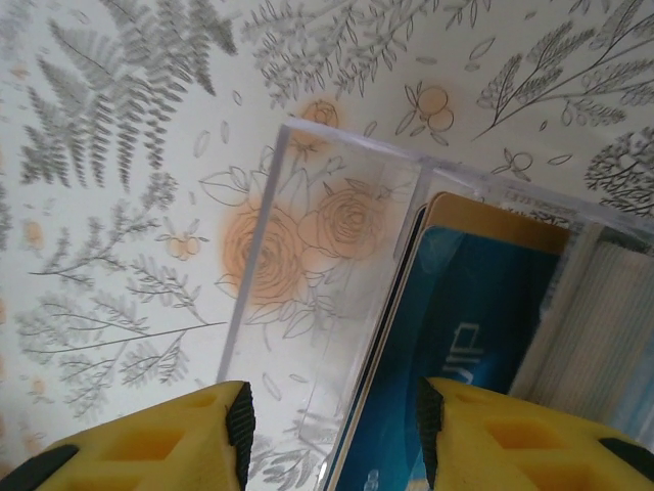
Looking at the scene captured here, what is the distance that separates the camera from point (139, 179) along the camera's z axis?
0.633 feet

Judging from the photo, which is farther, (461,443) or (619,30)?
(619,30)

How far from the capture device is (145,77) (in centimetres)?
18.6

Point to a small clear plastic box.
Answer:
(296, 236)

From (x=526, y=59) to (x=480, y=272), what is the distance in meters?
0.082

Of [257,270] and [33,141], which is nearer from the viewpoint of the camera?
[257,270]

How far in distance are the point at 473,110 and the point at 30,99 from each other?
234 millimetres

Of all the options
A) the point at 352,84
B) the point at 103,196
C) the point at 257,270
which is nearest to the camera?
the point at 352,84

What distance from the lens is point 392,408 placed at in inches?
3.64

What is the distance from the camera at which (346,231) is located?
0.508 ft

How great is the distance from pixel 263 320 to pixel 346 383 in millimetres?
44

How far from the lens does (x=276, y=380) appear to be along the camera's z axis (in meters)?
0.173

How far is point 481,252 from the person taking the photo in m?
0.086

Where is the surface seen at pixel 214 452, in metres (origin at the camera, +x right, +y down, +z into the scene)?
(-0.019, 0.034, 0.065)

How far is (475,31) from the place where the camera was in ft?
0.432

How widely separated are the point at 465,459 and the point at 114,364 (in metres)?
0.203

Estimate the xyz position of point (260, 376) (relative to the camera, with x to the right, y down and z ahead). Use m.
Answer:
(-0.031, 0.058, 0.176)

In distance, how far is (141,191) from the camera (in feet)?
0.634
